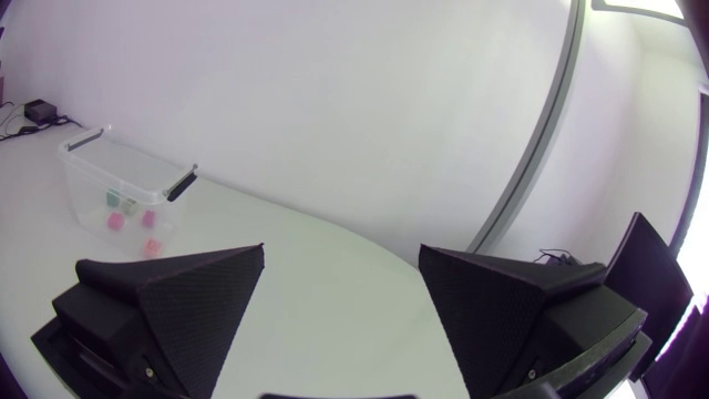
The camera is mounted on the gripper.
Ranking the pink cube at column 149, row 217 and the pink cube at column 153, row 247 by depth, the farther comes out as the pink cube at column 149, row 217.
